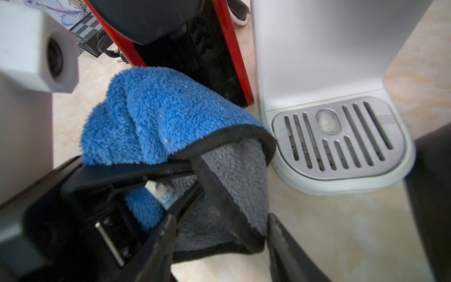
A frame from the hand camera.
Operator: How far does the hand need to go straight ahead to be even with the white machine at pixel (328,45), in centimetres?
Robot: 8.6 cm
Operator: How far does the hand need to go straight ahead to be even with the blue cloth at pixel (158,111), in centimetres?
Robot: 2.2 cm
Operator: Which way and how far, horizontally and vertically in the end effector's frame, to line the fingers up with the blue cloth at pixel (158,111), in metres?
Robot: 0.035 m to the left and 0.060 m up
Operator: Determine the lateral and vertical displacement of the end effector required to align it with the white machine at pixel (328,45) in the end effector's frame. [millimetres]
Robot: 88 mm to the right and 92 mm up
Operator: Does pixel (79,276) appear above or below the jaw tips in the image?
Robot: below
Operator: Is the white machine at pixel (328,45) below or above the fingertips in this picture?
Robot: above
